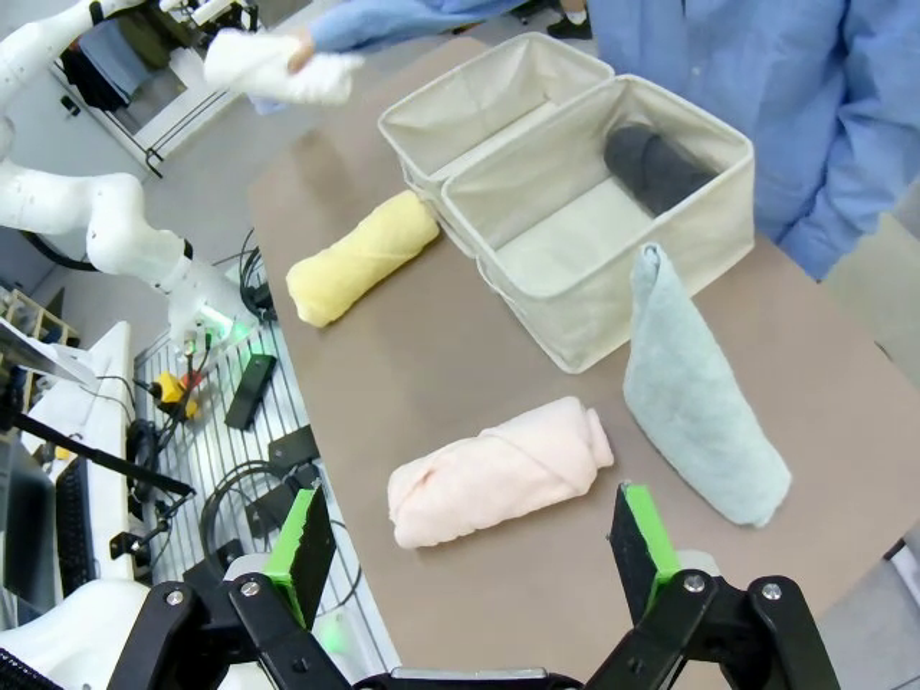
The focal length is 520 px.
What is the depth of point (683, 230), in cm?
44.8
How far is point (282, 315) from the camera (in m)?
0.775
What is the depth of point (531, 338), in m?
0.592
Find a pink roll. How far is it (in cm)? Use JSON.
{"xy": [538, 460], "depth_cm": 44.3}
